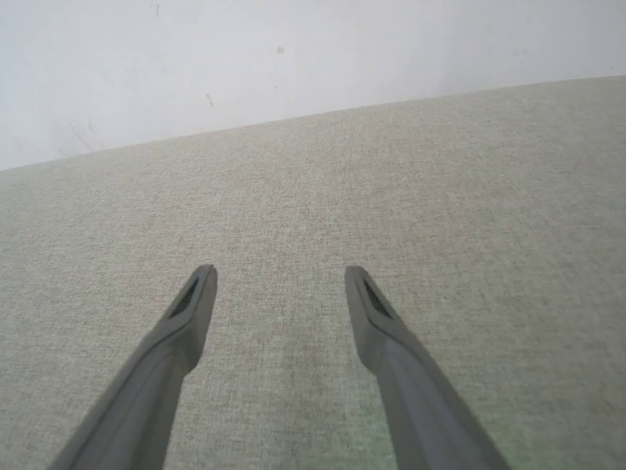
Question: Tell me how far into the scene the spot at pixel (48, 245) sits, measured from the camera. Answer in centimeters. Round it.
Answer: Roughly 20 cm.

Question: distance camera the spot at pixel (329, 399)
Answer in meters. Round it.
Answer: Roughly 0.11 m.

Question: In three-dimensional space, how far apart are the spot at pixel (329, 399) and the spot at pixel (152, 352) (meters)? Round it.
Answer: That's roughly 0.07 m.

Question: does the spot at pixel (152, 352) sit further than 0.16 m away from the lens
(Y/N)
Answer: N

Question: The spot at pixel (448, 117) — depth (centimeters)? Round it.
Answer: Maybe 27 cm.

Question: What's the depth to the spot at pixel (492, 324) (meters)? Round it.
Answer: The camera is 0.13 m from the spot at pixel (492, 324).

